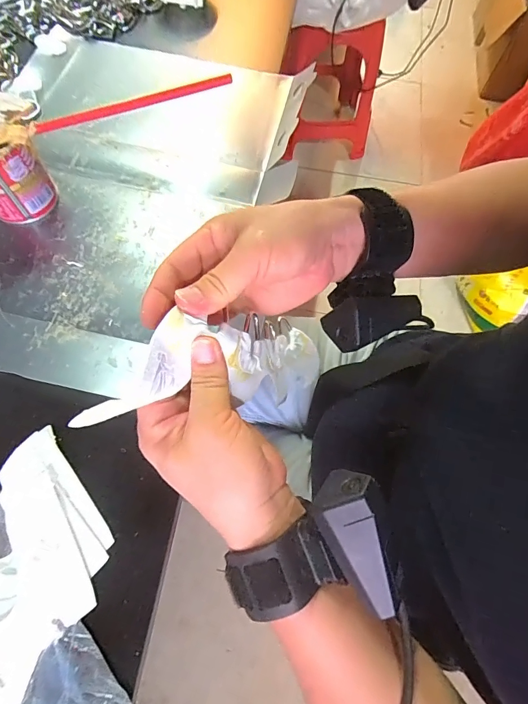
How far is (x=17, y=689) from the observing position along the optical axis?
22.7 centimetres

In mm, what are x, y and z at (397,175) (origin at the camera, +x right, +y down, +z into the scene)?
(518, -686, 1468)

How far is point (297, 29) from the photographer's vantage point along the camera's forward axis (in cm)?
106.7

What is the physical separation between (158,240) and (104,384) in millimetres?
148

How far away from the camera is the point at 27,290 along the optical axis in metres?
0.339

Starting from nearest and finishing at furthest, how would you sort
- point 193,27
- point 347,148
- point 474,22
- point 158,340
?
point 158,340 → point 193,27 → point 347,148 → point 474,22

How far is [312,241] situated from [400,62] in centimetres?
204.2

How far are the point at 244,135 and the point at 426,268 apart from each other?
0.946 ft

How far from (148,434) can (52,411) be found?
139 mm

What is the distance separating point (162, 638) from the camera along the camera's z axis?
792mm

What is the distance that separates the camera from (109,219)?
1.215ft

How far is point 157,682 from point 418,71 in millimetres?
2359

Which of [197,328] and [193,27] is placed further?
[193,27]

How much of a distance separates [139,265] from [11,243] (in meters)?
0.127

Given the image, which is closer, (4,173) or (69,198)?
(4,173)

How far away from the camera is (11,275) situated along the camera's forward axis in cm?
34.5

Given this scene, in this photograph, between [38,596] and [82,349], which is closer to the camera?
[38,596]

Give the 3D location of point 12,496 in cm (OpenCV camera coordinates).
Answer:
(-17.6, 10.1, 26.5)

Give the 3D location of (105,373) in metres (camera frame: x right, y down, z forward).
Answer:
(-0.127, 0.017, 0.302)

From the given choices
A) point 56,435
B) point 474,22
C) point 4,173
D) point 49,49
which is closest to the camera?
point 56,435

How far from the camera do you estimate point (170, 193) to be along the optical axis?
0.385 m

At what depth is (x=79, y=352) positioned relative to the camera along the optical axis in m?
0.313

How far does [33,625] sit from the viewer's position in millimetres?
237
